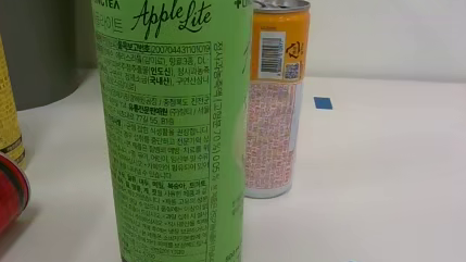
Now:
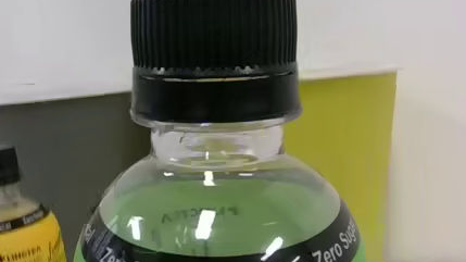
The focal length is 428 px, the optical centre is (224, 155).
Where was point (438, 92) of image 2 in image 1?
out of view
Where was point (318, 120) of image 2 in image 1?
out of view
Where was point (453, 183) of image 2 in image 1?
[324, 1]
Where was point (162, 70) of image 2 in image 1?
moved
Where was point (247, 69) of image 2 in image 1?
moved
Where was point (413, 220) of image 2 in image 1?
hidden
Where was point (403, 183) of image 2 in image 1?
hidden
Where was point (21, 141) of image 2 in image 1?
out of view
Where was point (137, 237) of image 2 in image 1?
moved
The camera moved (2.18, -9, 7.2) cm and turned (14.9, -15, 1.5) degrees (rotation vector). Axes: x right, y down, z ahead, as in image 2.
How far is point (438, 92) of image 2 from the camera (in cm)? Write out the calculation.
Same point in image 1: out of view, so can't triangulate
Estimated depth ~ 43.0 cm
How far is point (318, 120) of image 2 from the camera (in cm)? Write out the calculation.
Same point in image 1: out of view, so can't triangulate
Estimated depth ~ 29.0 cm
